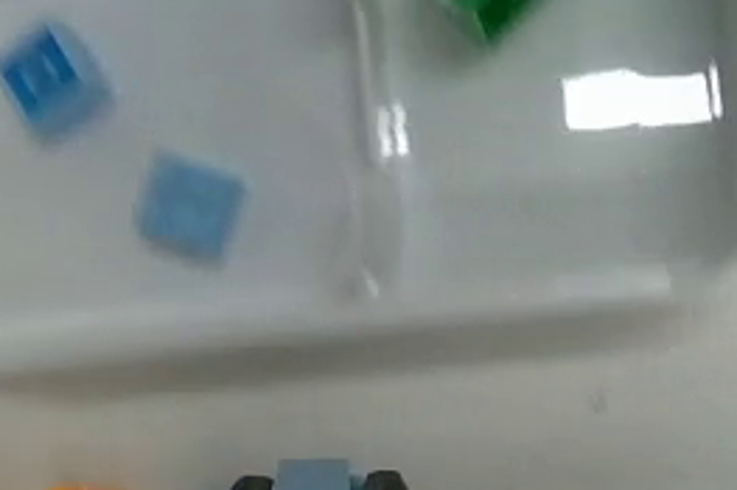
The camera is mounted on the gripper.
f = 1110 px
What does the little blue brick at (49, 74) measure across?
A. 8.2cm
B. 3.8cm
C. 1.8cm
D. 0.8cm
C. 1.8cm
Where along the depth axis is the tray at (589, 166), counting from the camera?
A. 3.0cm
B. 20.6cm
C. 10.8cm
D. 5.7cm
B. 20.6cm
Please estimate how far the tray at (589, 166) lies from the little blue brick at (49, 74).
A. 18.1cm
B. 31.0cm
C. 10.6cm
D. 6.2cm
C. 10.6cm
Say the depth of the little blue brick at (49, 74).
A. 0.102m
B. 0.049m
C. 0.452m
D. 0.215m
D. 0.215m
